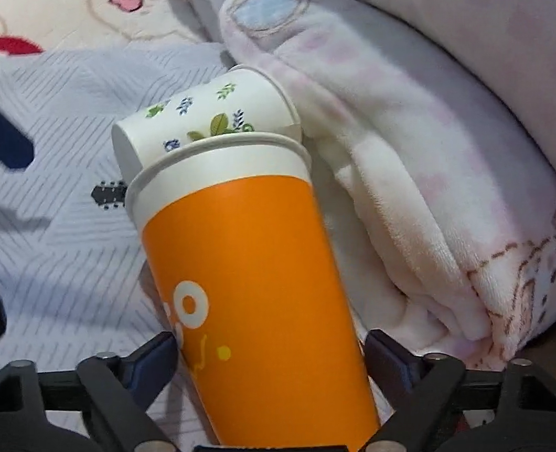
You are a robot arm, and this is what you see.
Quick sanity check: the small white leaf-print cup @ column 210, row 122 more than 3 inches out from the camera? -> Yes.
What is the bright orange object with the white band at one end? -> An orange cup
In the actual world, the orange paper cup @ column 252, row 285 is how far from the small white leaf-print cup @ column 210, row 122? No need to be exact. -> ~4 inches.
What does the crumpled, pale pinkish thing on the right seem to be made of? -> It seems to be made of soft fabric.
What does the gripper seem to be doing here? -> It seems to be grasping or handling an orange cup lying on a fabric surface.
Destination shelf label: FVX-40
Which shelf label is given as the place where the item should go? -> The item should go to the shelf labelled FVX-40.
